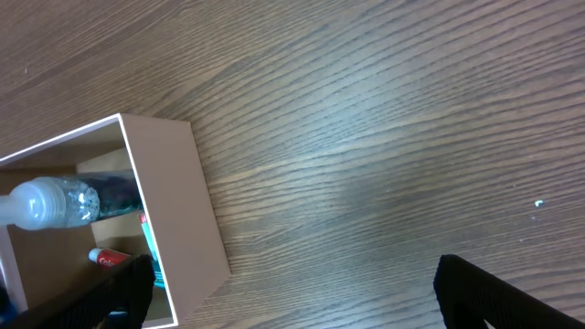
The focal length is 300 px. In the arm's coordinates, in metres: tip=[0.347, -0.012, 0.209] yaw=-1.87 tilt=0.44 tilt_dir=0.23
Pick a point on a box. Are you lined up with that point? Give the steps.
Box: at (143, 144)
Spot straight below the gripper: (339, 185)
Error right in the image ≈ -0.168 m
Error up in the image ≈ 0.040 m
Image right, in the arm's axes = (cos(yaw), sin(yaw)) = (cos(-1.87), sin(-1.87)) = (-0.295, -0.956)
Image up, in the arm's axes = (-sin(yaw), cos(yaw)) = (0.956, -0.295)
Move = error right * image right + error up * image up = -0.168 * (-0.295, -0.956) + 0.040 * (0.956, -0.295) = (0.088, 0.149) m
New position = tip + move = (0.347, -0.012) + (0.088, 0.149) = (0.435, 0.137) m
Distance to move = sqrt(0.088^2 + 0.149^2) = 0.173 m
Lined up (within 0.02 m)? 0.173 >= 0.02, so no
